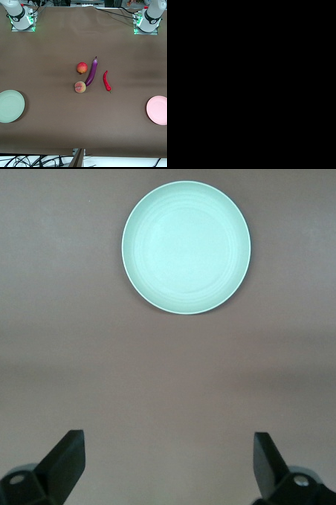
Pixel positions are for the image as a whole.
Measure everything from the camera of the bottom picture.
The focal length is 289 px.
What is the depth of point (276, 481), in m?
0.112
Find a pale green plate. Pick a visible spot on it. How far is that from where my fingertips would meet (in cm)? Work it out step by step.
Where the fingertips would meet: pixel (171, 438), depth: about 16.4 cm
Pale green plate: pixel (186, 247), depth: about 52.1 cm
Ahead = object depth - fingertip depth = 52.1 - 16.4 = 35.7 cm
Right of the fingertips: about 0.3 cm
Down from the fingertips: about -21.6 cm
Distance = sqrt(ahead^2 + right^2 + down^2) = sqrt(35.7^2 + 0.3^2 + (-21.6)^2) = 41.7 cm
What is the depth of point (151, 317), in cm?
55.1
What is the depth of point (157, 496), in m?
0.631
